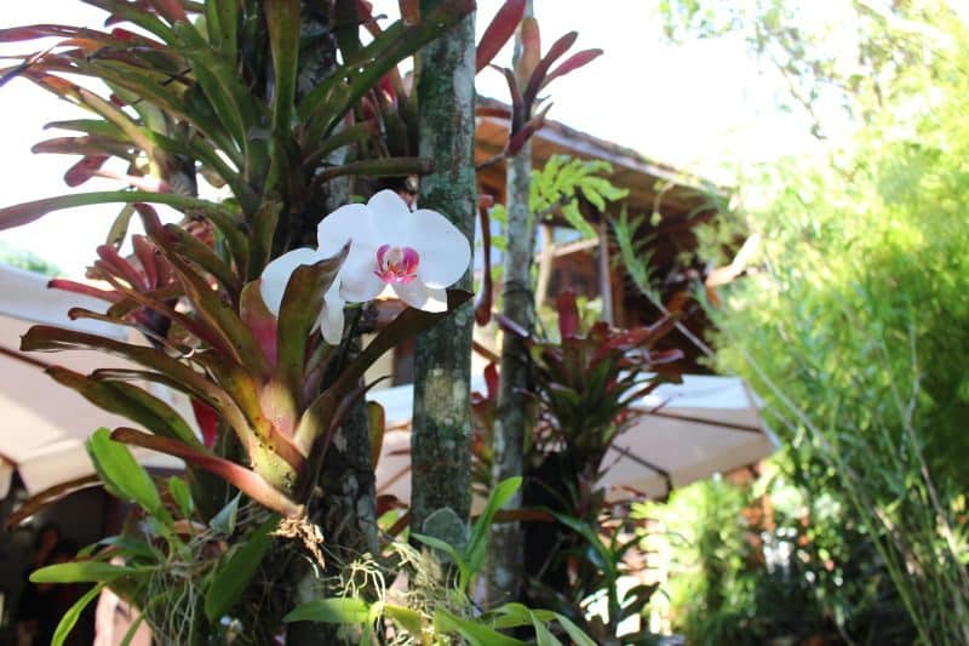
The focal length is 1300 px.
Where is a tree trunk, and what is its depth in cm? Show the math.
Position in the image: (350, 440)
Edges: (326, 9), (340, 639)
Span in pixels = sqrt((340 - 326)^2 + (639 - 9)^2) = 630 px
Physical span ≈ 55.5 cm
Depth = focal length * physical span / span in pixels = 1300 * 55.5 / 630 = 114.5 cm
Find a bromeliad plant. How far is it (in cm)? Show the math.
Position in the image: (578, 455)
Edges: (573, 295), (573, 619)
Span in pixels = 619 - 295 = 324 px
Physical span ≈ 42.4 cm
Depth = focal length * physical span / span in pixels = 1300 * 42.4 / 324 = 170.1 cm
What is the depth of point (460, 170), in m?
1.24
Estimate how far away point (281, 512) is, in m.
1.06
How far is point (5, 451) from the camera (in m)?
2.54
